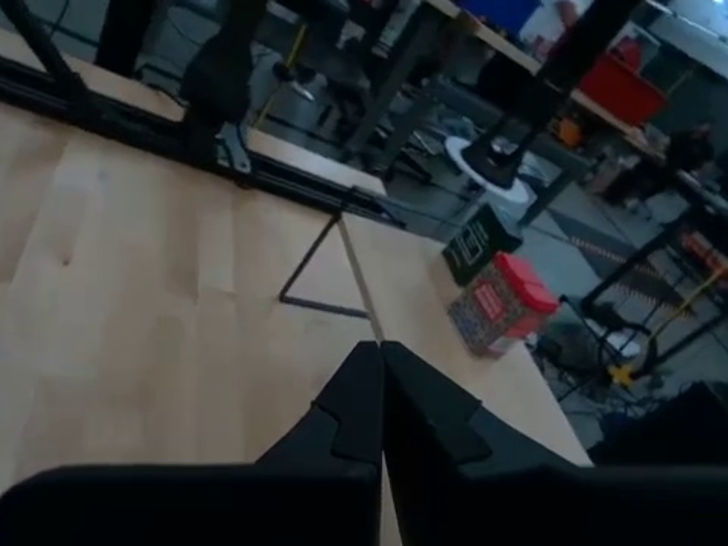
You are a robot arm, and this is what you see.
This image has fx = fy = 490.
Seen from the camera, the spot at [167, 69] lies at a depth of 2374 mm.
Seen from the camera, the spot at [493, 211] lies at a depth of 523 mm.
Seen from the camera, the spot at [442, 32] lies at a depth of 2486 mm.
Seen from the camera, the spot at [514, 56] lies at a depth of 2348 mm.
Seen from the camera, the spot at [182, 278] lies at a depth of 546 mm.
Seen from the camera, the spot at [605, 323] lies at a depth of 2825 mm.
